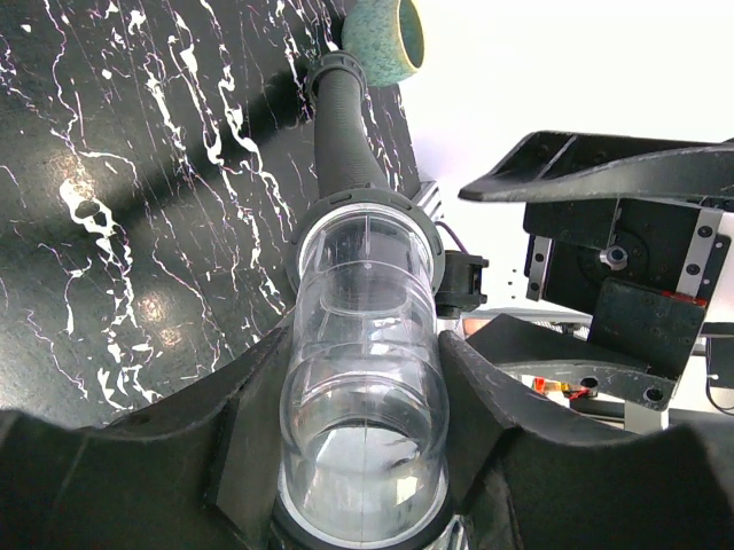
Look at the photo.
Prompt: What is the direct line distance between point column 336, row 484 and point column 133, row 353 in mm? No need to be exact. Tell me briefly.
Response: roughly 276 mm

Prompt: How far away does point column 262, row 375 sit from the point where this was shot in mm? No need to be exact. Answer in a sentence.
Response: It's roughly 100 mm from the lens.

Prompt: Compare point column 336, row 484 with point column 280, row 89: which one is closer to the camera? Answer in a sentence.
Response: The closer one is point column 336, row 484.

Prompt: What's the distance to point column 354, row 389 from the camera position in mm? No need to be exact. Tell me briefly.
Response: 105 mm.

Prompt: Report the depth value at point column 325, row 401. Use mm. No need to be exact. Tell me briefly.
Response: Approximately 105 mm.

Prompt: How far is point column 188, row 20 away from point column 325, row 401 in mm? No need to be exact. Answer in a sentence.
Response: My estimate is 388 mm.

